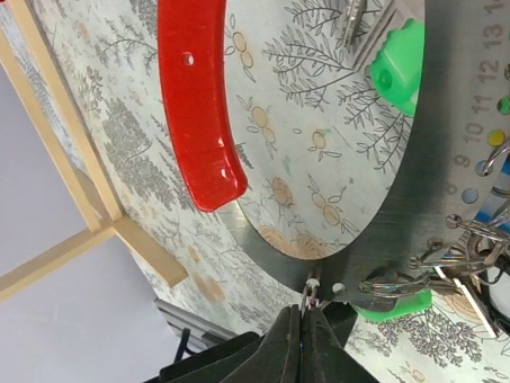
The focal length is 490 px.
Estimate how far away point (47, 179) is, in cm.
69.0
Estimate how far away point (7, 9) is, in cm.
48.3
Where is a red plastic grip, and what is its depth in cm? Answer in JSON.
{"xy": [190, 8], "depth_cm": 12.3}
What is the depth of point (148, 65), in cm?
30.9
